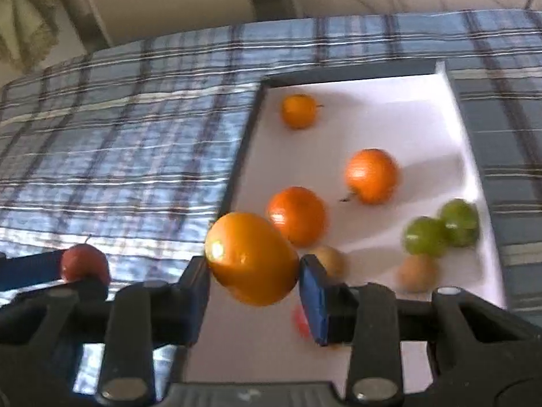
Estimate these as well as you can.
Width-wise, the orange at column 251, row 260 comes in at 1.3in.
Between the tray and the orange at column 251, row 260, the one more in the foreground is the orange.
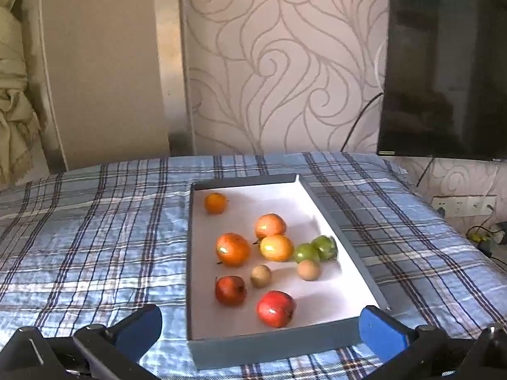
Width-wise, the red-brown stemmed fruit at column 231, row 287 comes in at 1.3in.
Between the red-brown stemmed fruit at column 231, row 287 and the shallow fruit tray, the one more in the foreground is the shallow fruit tray.
